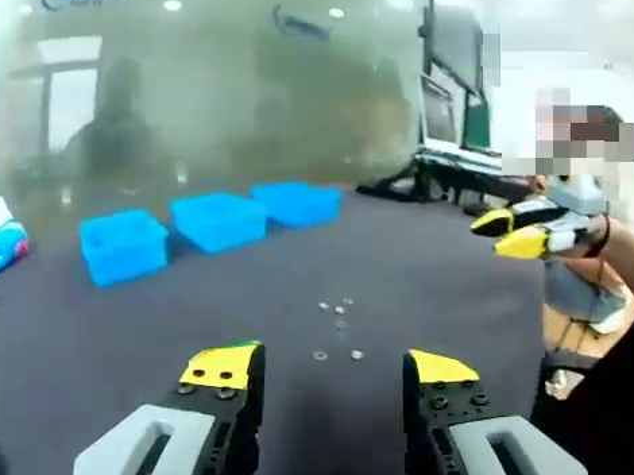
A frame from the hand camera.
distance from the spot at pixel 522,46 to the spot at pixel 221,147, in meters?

1.674 meters

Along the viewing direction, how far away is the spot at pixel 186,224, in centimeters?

43.6 centimeters

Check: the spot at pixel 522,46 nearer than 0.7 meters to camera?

No

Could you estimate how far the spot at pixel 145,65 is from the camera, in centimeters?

44.5 centimeters

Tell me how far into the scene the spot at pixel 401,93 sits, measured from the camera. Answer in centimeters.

115.5 centimeters

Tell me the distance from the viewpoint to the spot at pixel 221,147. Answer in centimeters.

65.7 centimeters

